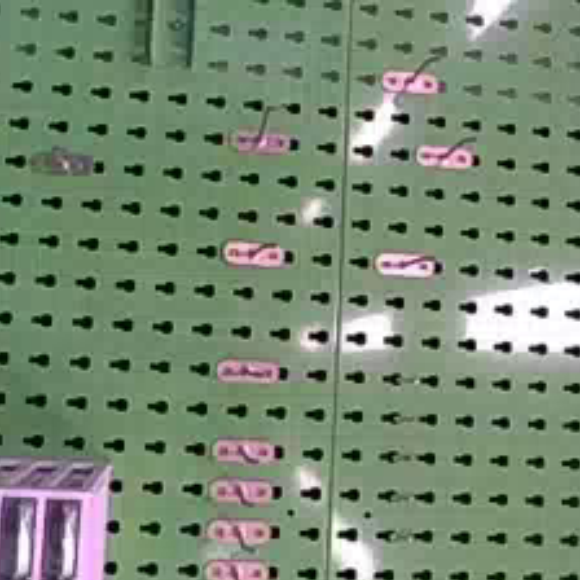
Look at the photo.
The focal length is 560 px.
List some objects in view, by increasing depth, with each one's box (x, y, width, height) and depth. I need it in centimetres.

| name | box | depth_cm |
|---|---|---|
| pink pegboard hook | [207, 518, 65, 34] | 68.6 |
| pink pegboard hook | [210, 479, 64, 26] | 68.9 |
| pink pegboard hook | [212, 438, 68, 28] | 69.4 |
| pink pegboard hook | [218, 360, 64, 23] | 70.3 |
| pink pegboard hook | [223, 241, 64, 28] | 70.6 |
| pink pegboard hook | [233, 106, 60, 49] | 72.0 |
| pink pegboard hook | [375, 254, 65, 26] | 72.2 |
| pink pegboard hook | [417, 137, 59, 34] | 73.9 |
| pink pegboard hook | [381, 54, 64, 52] | 74.2 |

